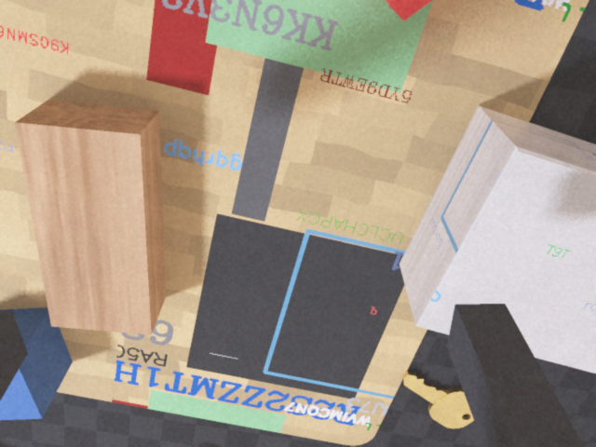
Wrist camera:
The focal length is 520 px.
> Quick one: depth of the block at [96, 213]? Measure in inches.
Roughly 6.3 in from the viewpoint.
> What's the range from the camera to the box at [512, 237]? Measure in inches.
Maybe 5.7 in.
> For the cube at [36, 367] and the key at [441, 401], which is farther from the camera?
I'd go with the key.
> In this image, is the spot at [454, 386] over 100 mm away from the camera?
yes
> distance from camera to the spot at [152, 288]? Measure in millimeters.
Around 180 mm.
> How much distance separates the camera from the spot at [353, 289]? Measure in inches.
The spot at [353, 289] sits about 7.9 in away.
